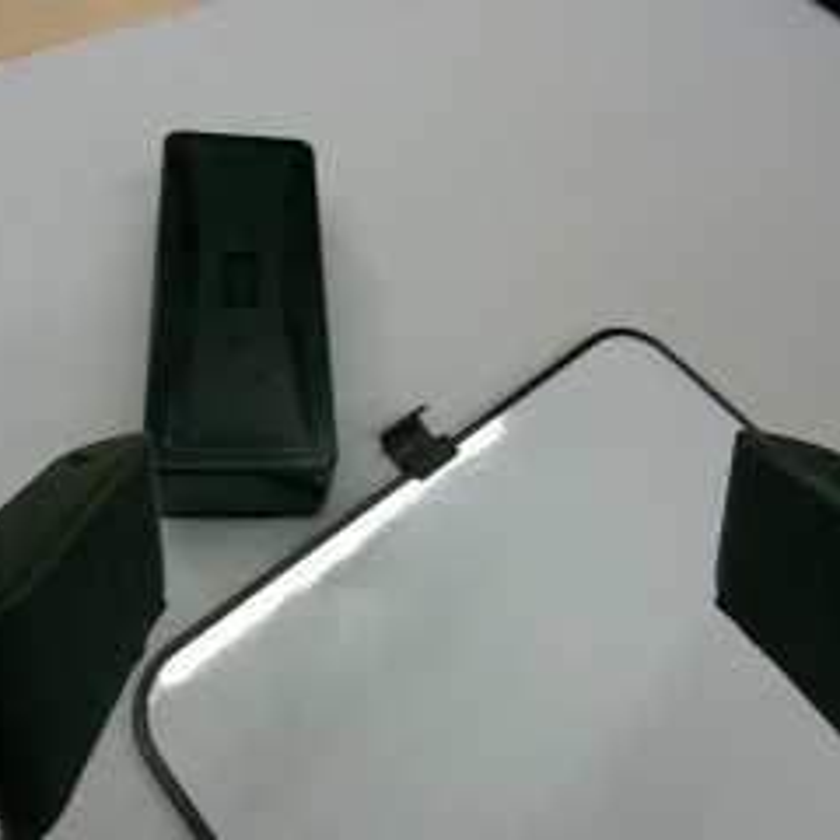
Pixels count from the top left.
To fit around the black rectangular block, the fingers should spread 1.8 inches.
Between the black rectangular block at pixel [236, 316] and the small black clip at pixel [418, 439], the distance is 2.5 inches.
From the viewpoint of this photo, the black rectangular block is 8.4 inches away.
